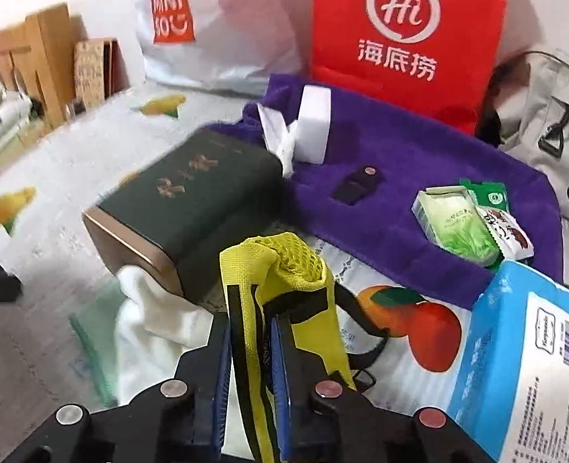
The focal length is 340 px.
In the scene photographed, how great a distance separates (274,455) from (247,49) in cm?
41.4

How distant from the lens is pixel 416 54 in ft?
1.072

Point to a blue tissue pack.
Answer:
(530, 386)

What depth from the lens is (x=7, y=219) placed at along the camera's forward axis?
255 millimetres

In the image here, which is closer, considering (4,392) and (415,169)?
(4,392)

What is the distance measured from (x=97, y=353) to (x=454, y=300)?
0.245 meters

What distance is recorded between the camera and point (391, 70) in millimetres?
356

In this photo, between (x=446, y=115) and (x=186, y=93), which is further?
(x=186, y=93)

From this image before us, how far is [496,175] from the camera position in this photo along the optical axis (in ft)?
1.080

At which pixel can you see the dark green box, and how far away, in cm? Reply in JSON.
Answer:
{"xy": [190, 205], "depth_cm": 19.2}

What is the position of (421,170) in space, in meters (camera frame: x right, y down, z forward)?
(0.147, -0.065, 0.336)

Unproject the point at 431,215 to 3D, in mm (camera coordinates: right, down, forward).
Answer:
(119, -13, 256)

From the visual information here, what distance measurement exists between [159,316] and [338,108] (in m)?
0.324

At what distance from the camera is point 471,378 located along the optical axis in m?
0.158

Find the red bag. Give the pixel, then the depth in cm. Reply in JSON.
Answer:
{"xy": [409, 1], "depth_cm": 29.0}

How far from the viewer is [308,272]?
13.9cm

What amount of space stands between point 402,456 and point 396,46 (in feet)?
1.287

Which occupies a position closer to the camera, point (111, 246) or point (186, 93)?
point (111, 246)

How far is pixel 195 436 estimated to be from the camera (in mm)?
64

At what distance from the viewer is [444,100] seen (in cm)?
34.3
